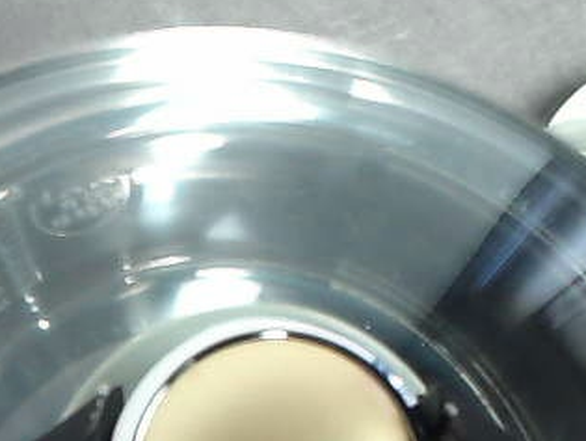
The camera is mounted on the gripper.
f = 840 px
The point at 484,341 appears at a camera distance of 8 inches.
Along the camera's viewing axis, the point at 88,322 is 8 inches out.
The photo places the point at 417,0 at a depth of 16 inches.
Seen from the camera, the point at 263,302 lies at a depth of 8 inches.
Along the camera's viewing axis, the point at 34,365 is 8 inches out.
